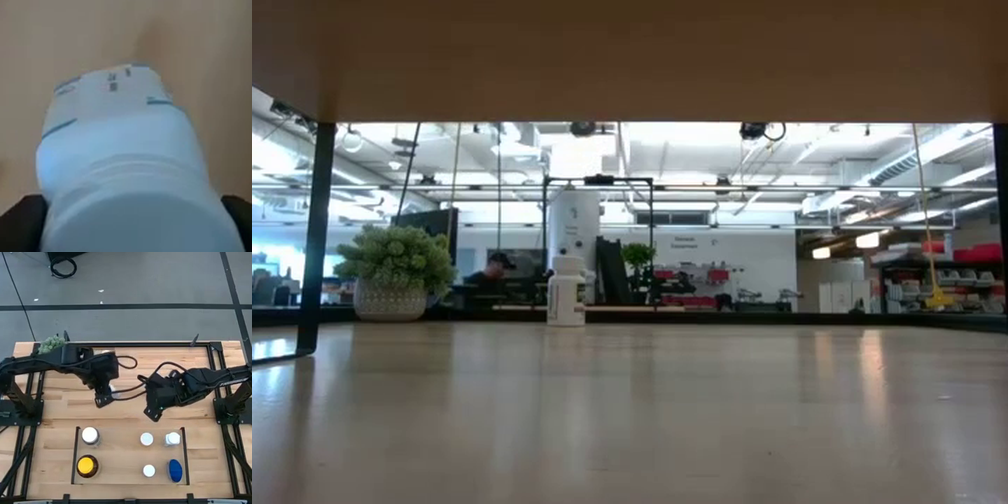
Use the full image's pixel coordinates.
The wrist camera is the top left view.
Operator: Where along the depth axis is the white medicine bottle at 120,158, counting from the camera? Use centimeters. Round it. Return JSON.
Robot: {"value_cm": 10}
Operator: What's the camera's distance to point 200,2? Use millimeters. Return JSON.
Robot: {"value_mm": 387}
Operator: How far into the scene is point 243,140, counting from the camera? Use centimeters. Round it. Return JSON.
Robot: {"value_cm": 39}
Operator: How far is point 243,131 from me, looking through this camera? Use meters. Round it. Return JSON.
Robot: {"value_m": 0.39}
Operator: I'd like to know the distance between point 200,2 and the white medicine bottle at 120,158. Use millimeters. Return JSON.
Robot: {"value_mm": 314}
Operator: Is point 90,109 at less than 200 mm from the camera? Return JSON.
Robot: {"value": true}
